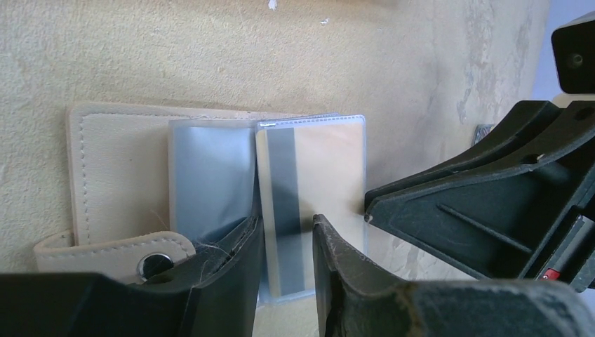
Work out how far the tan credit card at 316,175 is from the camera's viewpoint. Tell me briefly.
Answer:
Depth: 0.150 m.
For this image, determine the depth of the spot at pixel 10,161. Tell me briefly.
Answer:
0.087 m from the camera.
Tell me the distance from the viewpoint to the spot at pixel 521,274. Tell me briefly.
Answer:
It's roughly 0.146 m from the lens.
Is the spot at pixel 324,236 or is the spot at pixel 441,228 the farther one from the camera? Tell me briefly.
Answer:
I think the spot at pixel 441,228.
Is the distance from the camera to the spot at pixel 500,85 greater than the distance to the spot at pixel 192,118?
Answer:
yep
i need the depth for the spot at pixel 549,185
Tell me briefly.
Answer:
The spot at pixel 549,185 sits about 0.148 m away.
